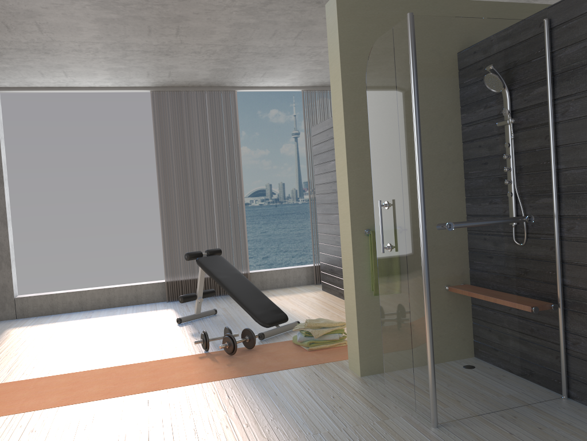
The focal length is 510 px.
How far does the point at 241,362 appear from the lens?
3856 millimetres

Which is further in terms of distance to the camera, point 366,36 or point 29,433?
point 366,36

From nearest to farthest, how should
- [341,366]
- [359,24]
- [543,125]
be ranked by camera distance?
[543,125] < [359,24] < [341,366]

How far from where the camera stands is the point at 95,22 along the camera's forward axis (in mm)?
4176

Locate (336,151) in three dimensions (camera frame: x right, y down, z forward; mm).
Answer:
(293, -474, 3485)

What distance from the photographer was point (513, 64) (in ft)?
8.76

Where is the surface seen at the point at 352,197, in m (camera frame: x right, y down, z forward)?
(0.39, -0.15, 3.34)

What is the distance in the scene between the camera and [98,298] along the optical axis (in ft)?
21.1

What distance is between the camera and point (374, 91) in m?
2.93

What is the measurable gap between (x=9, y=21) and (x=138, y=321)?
315 centimetres

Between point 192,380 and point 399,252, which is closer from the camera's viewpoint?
point 399,252

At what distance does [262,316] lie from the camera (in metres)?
4.62

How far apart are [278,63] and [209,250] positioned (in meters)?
2.26

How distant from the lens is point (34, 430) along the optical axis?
9.46ft

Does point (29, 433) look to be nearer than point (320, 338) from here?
Yes

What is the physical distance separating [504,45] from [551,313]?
1.45 m

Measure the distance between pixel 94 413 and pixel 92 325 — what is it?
105 inches

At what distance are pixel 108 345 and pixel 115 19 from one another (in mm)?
2825

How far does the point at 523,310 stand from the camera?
8.90 feet

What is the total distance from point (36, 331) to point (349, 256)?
3.84m

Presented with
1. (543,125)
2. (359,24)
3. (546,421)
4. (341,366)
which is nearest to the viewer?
(546,421)

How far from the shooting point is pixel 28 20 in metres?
4.03

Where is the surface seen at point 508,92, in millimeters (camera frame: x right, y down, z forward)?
(1125, -671, 2664)
